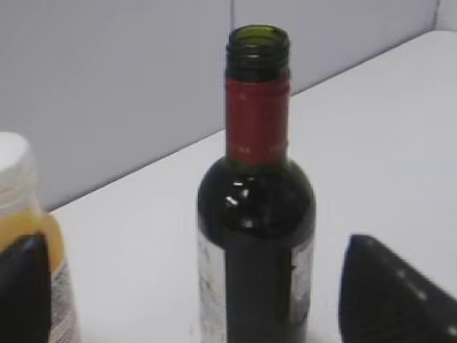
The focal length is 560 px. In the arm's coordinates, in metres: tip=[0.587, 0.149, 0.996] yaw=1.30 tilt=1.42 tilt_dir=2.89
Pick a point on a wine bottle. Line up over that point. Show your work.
Wine bottle: at (254, 195)
Where the gripper would land: below the picture
Offset right in the picture ≈ 0.023 m
Offset up in the picture ≈ 0.124 m
Picture right, in the arm's axes = (cos(yaw), sin(yaw)) = (cos(1.30), sin(1.30)) = (0.267, 0.964)
Picture up, in the arm's axes = (-sin(yaw), cos(yaw)) = (-0.964, 0.267)
Move = offset right × picture right + offset up × picture up = 0.023 × (0.267, 0.964) + 0.124 × (-0.964, 0.267) = (-0.113, 0.055) m
Target = tip + move = (0.587, 0.149) + (-0.113, 0.055) = (0.474, 0.204) m
Distance to move = √((-0.113)² + 0.055²) = 0.126 m
Lined up before the move (within 0.02 m)? 0.126 ≥ 0.02, so no
